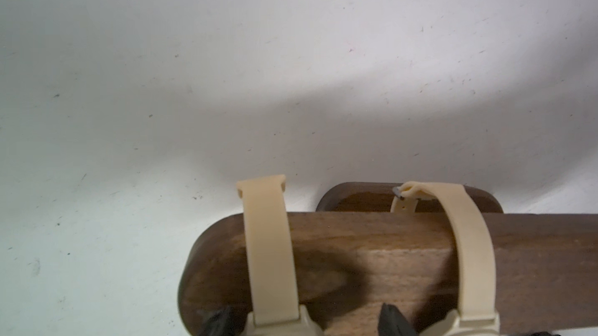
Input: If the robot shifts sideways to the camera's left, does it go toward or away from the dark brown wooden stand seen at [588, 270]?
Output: away from
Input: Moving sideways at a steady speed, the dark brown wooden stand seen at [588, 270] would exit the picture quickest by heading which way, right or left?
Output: right
